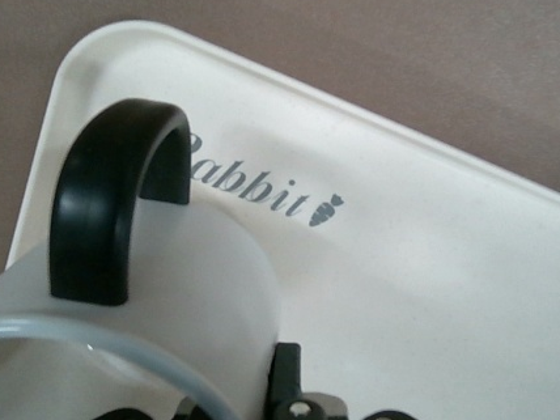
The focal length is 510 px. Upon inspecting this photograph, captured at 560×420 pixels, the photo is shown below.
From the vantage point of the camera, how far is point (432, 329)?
0.220 m

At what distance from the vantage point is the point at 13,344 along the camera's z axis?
16.2 cm

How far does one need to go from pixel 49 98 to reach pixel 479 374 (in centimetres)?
21.6

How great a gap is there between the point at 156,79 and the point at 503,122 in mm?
134

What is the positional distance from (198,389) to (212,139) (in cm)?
11.5

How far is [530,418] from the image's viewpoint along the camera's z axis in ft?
0.760

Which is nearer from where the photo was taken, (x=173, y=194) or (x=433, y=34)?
(x=173, y=194)

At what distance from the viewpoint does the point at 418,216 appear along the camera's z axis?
0.204m

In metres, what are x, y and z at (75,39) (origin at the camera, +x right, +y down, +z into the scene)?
(-0.077, -0.064, 0.191)

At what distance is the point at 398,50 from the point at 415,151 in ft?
0.127

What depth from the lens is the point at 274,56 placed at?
0.189m

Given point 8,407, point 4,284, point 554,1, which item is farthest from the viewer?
point 554,1

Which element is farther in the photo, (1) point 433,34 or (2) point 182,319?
(1) point 433,34

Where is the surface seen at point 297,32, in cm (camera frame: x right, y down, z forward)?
(0.7, -6.6, 18.6)

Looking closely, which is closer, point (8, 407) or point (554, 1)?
point (8, 407)

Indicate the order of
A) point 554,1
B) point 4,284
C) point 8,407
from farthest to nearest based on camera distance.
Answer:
point 554,1, point 8,407, point 4,284

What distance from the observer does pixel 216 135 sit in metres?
0.196

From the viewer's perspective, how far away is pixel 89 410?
178 mm

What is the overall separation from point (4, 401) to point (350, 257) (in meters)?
0.130

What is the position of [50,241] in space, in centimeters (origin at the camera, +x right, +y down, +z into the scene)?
(-4.5, 0.6, 10.2)

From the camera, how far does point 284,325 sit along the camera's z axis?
221 millimetres

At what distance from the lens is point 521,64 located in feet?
0.610

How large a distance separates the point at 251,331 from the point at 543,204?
135mm
